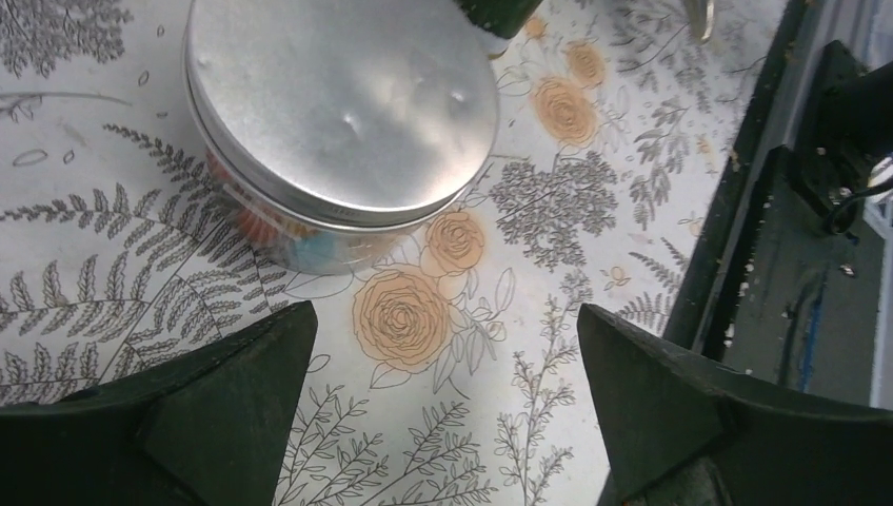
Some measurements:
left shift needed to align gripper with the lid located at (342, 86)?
yep

